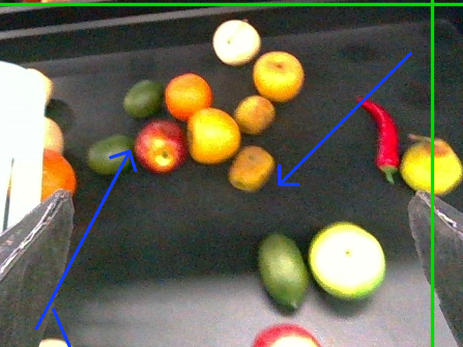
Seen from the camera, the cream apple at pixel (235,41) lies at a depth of 30.8 inches.
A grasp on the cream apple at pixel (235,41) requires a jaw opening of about 3.6 inches.
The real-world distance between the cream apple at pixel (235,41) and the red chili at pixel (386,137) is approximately 12.6 inches.
